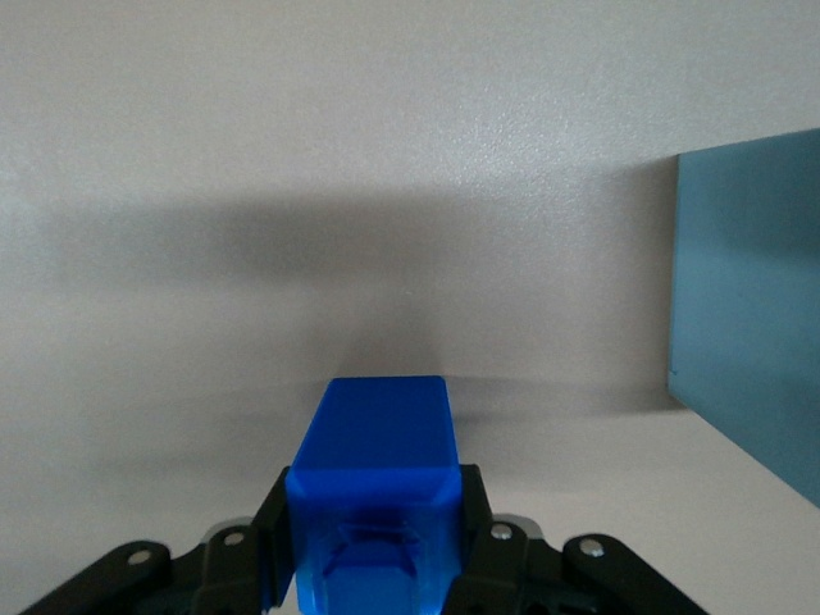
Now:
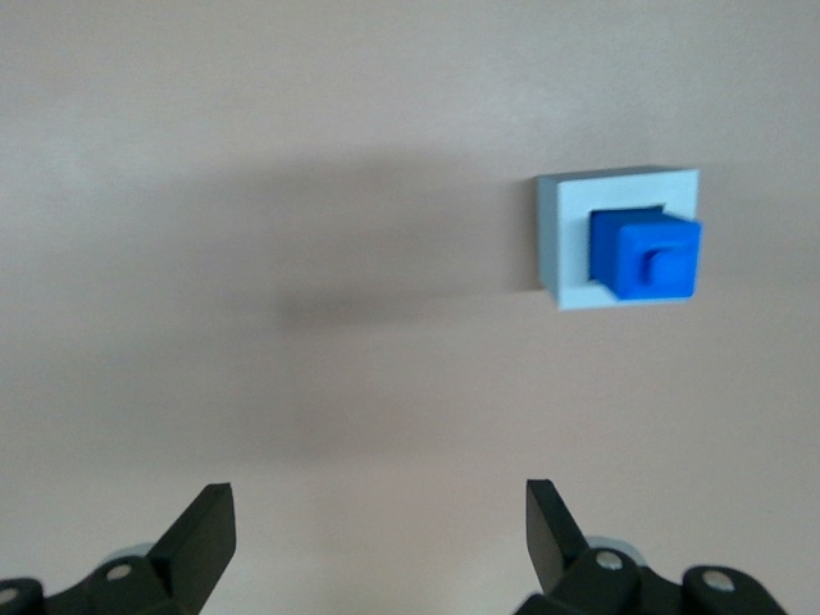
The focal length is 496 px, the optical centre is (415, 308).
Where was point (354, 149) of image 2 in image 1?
[242, 100]
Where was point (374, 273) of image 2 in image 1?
[291, 384]
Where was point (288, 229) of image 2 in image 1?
[95, 284]
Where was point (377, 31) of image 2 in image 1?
out of view
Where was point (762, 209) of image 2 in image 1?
out of view
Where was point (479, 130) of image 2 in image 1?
[536, 62]
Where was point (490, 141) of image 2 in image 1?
[559, 90]
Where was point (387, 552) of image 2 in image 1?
out of view
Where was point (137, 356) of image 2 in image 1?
out of view
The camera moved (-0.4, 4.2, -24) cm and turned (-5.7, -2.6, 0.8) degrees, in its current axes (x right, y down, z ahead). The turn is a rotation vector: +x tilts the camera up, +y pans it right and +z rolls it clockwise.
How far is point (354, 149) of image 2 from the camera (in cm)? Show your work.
Match in image 1: (242, 100)
Lens distortion: small
Without the rotation = (242, 100) rotated by (5.7, 2.6, -0.8) degrees = (256, 45)
Shift in y = 45 - 149 = -104 px
Pixels from centre = 45 - 308 = -263 px
Depth = (focal length * move down - pixels from centre * move ahead) / shift = (496 * 4.2 - (-263) * (-24)) / (-104) = (2083.2 - 6312) / (-104) = -4228.8 / (-104) = 40.7 cm
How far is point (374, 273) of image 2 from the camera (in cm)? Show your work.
Match in image 1: (291, 384)
Lens distortion: small
Without the rotation = (291, 384) rotated by (5.7, 2.6, -0.8) degrees = (317, 335)
Shift in y = 335 - 273 = 62 px
Pixels from centre = 335 - 308 = 27 px
Depth = (focal length * move down - pixels from centre * move ahead) / shift = (496 * 4.2 - 27 * (-24)) / 62 = (2083.2 - (-648)) / 62 = 2731.2 / 62 = 44.1 cm
